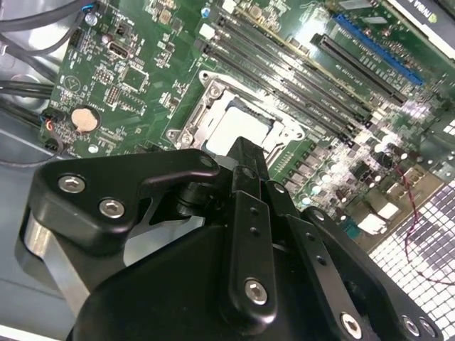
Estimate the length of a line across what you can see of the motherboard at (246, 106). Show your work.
Real size ≈ 33.5 cm
Edges: (50, 102), (449, 112)
Apparent size = √((449 - 50)² + (112 - 102)²) = 399 px
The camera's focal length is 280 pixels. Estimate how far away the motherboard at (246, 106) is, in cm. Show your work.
Distance from the camera = focal length · real size / apparent size = 280 · 33.5 / 399 = 23.5 cm
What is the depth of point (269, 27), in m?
0.204
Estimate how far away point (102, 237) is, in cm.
6.6
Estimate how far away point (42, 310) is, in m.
0.143
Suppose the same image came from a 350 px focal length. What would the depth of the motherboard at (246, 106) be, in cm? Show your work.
Distance from the camera = focal length · real size / apparent size = 350 · 33.5 / 399 = 29.4 cm
